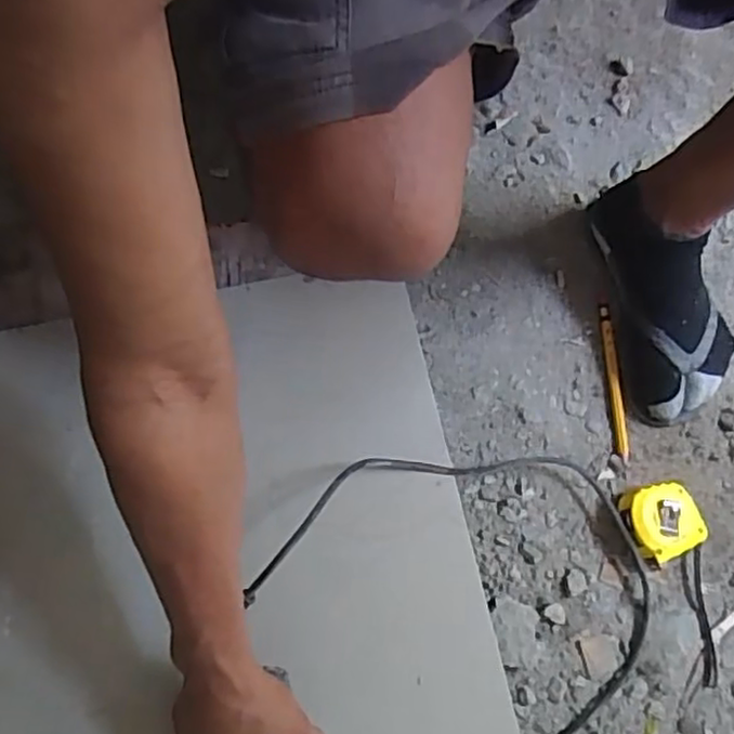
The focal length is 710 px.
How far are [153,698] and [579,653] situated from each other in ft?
1.244

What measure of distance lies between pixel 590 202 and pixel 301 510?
463 millimetres

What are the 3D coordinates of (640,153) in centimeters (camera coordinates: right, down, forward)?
(31.3, -24.5, 81.8)

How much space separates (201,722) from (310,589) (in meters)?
0.154

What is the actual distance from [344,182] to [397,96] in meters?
0.055

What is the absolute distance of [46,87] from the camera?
0.870 ft

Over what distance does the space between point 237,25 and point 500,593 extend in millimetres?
513

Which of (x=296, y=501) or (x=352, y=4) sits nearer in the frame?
(x=352, y=4)

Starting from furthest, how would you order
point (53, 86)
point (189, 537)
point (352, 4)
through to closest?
point (189, 537), point (352, 4), point (53, 86)

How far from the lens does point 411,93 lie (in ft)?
1.279

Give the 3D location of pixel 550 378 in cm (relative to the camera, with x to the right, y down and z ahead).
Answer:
(18.7, 1.2, 72.9)

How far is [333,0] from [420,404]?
378 millimetres

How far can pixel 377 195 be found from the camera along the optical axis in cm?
38.3

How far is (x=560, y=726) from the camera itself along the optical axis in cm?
64.8

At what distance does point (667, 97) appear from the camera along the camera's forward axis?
84.3 cm

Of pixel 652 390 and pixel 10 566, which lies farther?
pixel 652 390

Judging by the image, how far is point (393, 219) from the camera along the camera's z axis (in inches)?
15.24

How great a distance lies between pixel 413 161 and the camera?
0.387 m

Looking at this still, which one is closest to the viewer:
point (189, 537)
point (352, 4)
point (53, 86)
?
point (53, 86)

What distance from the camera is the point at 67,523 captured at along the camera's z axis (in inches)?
24.73

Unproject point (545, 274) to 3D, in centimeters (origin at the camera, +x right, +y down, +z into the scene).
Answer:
(19.0, -9.9, 76.1)

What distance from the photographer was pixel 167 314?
0.358 m

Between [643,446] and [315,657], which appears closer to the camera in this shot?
[315,657]
